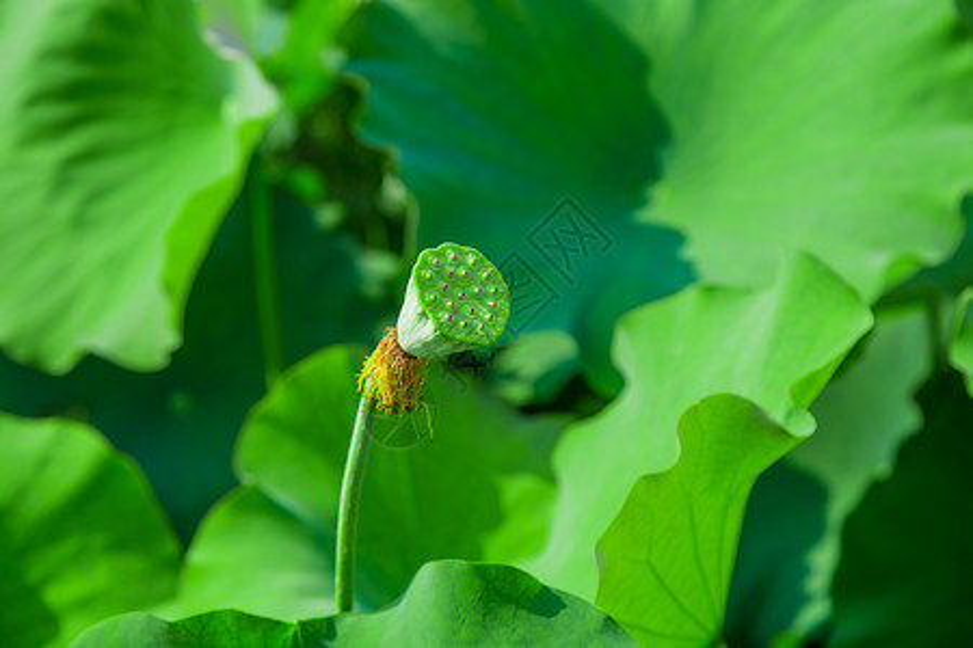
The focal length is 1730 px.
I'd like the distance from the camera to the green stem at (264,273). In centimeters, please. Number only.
193.7

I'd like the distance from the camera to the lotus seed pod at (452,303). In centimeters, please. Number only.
110.1

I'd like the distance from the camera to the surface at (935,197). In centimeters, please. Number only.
161.2

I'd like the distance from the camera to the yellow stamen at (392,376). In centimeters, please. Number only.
113.2

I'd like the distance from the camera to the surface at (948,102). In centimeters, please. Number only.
164.2

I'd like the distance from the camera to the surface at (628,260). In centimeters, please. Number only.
171.5

